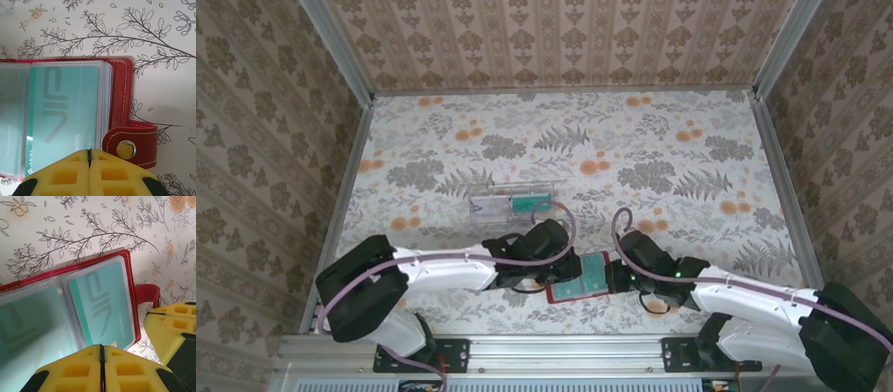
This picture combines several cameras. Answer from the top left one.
[request] What lateral offset separates the flat teal plastic credit cards near (x=64, y=102) from the gripper's fingertips? Measure in m.
[reply] left by 0.017
[request] how far ahead along the gripper direction is the flat teal plastic credit cards near (x=64, y=102)
Measure in m.
[reply] 0.037
